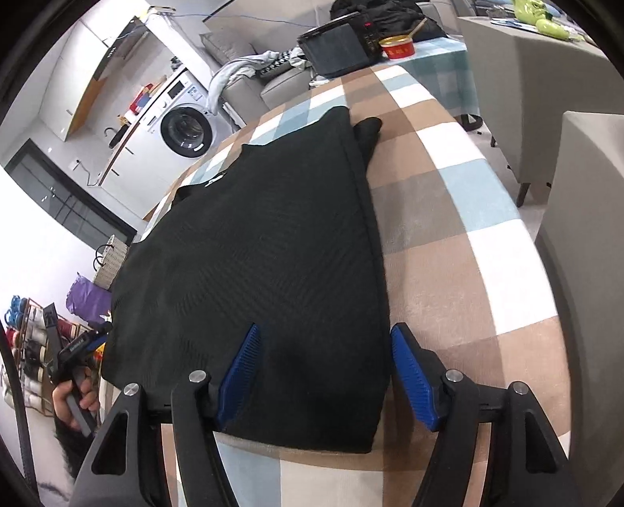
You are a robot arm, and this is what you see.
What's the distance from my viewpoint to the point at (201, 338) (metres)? 0.181m
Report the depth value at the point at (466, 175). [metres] 0.153m
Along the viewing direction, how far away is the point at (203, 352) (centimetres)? 17.3cm
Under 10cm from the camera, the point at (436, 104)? No
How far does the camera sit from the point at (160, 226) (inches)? 14.3in
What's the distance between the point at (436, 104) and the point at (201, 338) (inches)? 13.4in
